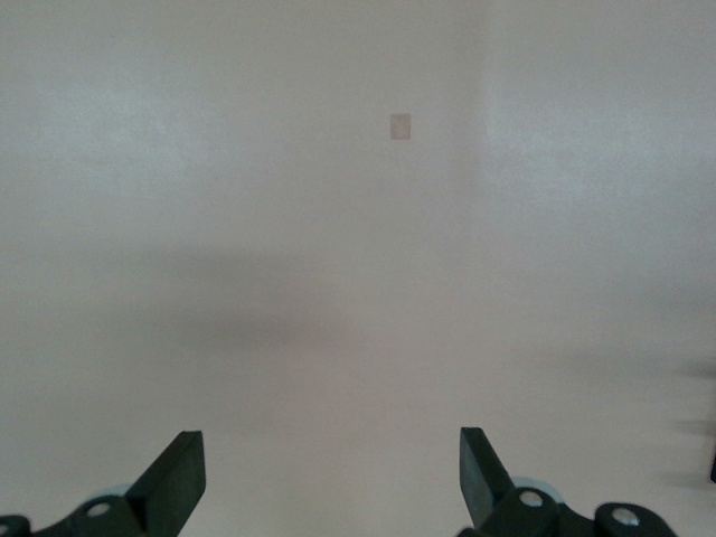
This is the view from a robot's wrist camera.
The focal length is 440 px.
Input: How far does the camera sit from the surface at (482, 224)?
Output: 52.8 centimeters.
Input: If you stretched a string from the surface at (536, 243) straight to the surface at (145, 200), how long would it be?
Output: 49.2 centimeters.
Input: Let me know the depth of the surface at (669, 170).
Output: 50.3 centimeters.
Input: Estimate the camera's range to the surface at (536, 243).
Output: 52.7 centimeters.
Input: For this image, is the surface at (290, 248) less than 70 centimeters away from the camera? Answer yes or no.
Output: Yes.
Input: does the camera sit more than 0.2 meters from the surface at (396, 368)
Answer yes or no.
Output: Yes.
